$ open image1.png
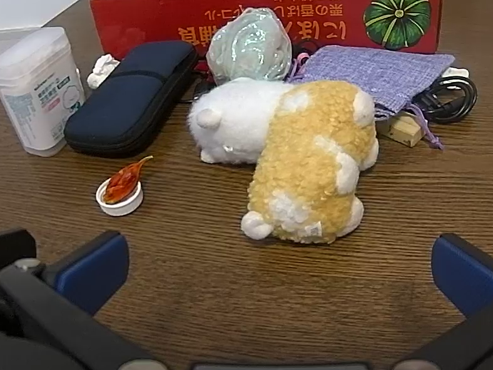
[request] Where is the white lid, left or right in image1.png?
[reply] Left
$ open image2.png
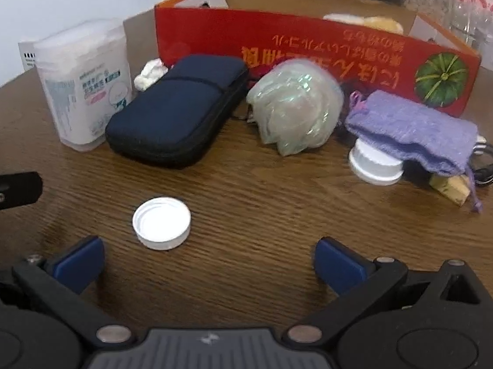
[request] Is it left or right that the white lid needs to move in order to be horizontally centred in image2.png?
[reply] Left
